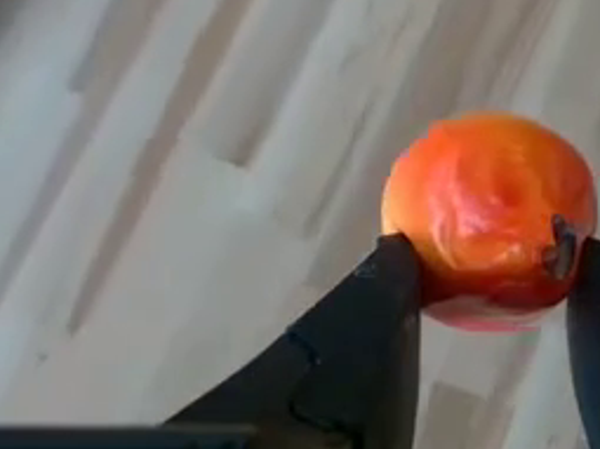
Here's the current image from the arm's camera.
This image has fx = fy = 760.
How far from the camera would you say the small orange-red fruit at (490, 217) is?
Approximately 9.7 cm
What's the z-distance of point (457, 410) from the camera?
Approximately 39.3 cm
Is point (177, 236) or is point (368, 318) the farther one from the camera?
Point (177, 236)
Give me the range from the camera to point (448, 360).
Approximately 39.8 cm
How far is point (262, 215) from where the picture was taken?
Approximately 42.3 cm
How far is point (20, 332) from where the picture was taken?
Approximately 42.2 cm
